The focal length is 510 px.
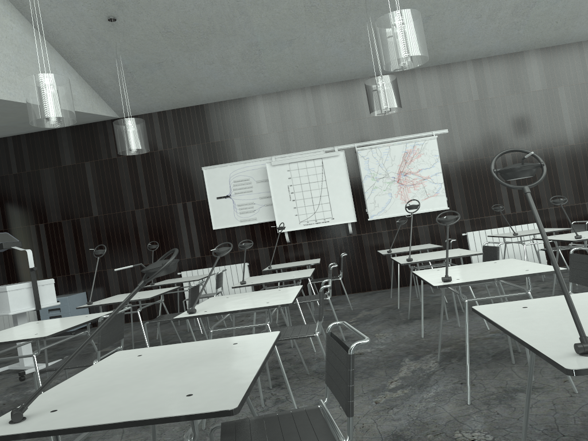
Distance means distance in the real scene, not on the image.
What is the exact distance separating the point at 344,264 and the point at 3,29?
528 cm

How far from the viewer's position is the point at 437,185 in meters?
7.57

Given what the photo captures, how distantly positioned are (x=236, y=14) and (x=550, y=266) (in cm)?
492

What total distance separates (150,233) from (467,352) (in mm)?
6185

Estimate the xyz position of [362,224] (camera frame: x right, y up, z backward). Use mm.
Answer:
(1036, -66, -7751)

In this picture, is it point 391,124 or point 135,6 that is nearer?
point 135,6

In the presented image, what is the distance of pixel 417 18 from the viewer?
3.96m

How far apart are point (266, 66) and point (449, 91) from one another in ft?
9.15

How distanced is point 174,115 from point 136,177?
114 centimetres

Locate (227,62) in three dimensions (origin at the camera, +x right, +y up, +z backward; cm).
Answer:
(-94, 221, -713)

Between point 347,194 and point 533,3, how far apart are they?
3519 millimetres

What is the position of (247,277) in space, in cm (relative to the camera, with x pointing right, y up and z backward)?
(-72, -87, -782)

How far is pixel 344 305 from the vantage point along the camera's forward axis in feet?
22.2

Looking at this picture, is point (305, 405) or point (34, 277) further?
point (34, 277)

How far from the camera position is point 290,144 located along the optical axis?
7.89 metres

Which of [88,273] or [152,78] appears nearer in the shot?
[152,78]

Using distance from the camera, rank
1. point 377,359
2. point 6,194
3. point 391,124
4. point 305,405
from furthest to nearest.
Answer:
point 6,194 > point 391,124 > point 377,359 > point 305,405

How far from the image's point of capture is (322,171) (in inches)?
299

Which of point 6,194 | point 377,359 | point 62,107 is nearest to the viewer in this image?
point 377,359

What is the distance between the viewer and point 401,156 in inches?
299

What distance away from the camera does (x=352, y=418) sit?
4.95 feet

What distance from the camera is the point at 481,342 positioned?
395 cm

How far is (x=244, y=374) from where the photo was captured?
4.88ft
